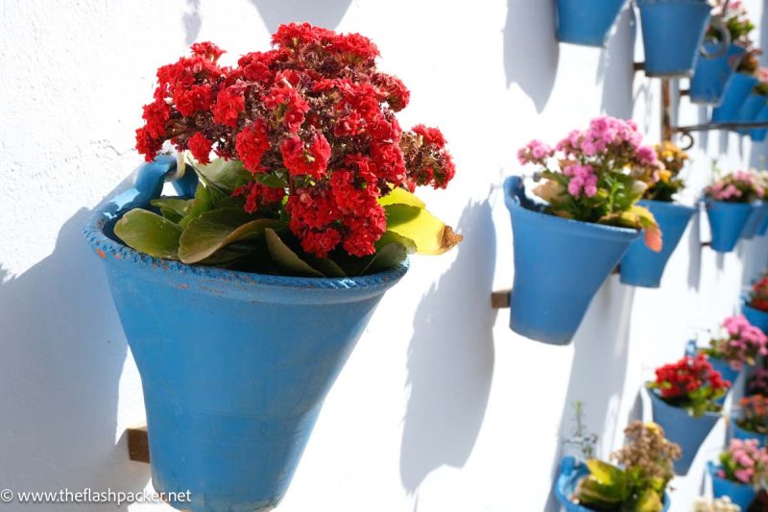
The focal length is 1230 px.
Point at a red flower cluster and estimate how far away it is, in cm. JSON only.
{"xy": [300, 130], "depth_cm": 71.4}
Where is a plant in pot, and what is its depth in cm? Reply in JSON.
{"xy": [577, 223], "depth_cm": 131.0}
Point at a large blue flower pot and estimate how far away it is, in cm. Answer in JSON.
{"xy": [228, 360], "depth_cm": 75.9}
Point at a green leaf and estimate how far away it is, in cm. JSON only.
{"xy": [219, 232], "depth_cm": 74.4}
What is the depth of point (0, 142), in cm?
77.2
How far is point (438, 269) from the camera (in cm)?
130.7
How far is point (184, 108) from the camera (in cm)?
72.9
